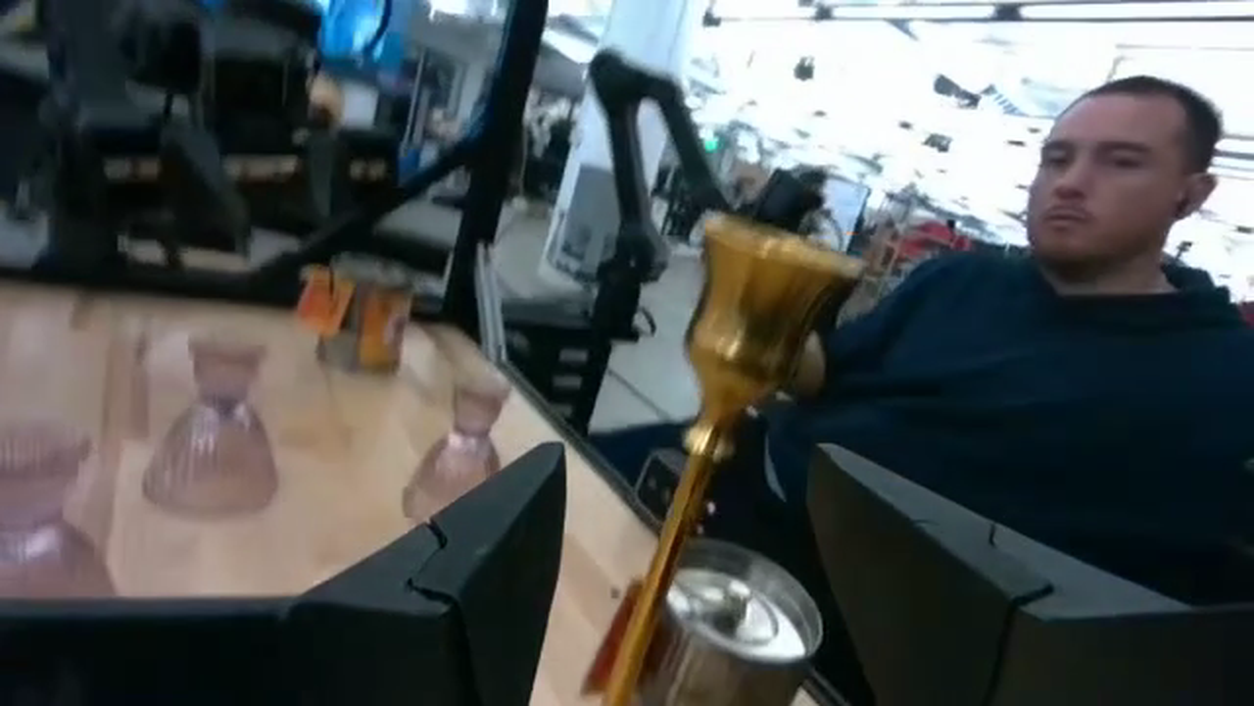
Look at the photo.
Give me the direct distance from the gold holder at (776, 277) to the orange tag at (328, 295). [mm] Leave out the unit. 477
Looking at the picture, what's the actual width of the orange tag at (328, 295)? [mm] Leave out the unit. 37
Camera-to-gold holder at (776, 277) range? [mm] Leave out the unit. 109
